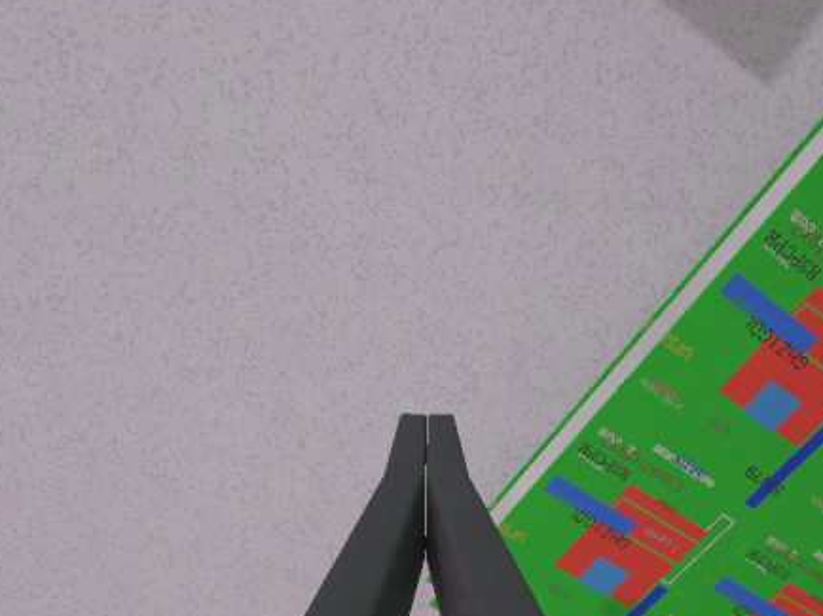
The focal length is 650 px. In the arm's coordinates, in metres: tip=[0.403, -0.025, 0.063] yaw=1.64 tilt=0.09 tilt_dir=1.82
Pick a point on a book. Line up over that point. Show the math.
Book: pixel (793, 412)
Spot straight below the gripper: (408, 340)
Offset right in the image ≈ 0.122 m
Offset up in the image ≈ -0.022 m
Image right, in the arm's axes = (cos(yaw), sin(yaw)) = (cos(1.64), sin(1.64)) = (-0.069, 0.998)
Image up, in the arm's axes = (-sin(yaw), cos(yaw)) = (-0.998, -0.069)
Move = offset right · image right + offset up · image up = 0.122 · (-0.069, 0.998) + (-0.022) · (-0.998, -0.069) = (0.014, 0.123) m
Goal = tip + move = (0.403, -0.025) + (0.014, 0.123) = (0.417, 0.098) m
Distance to move = √(0.014² + 0.123²) = 0.124 m
Lined up already (within 0.02 m)? 0.124 ≥ 0.02, so no
